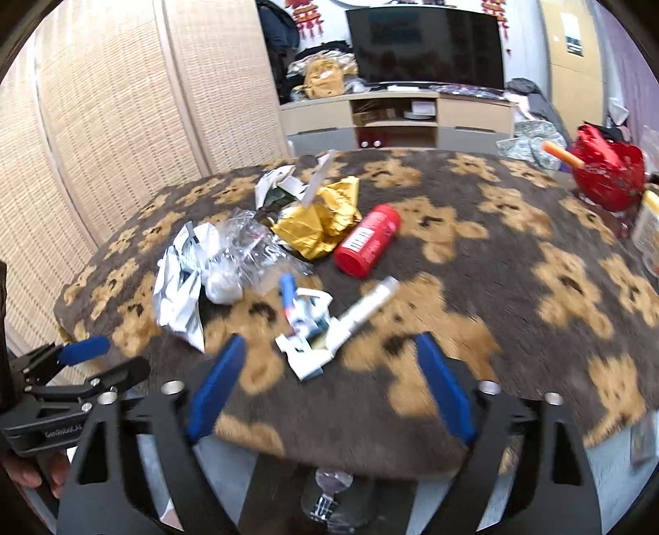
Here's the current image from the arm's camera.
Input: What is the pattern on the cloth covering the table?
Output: It has tan teddy bears on a dark brown background.
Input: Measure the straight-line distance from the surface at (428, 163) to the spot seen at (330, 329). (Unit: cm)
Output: ~38.1 cm.
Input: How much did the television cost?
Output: Can't tell from a photo.
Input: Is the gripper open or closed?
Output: It's open.
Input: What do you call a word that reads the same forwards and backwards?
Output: A word like that is called a palindrome.
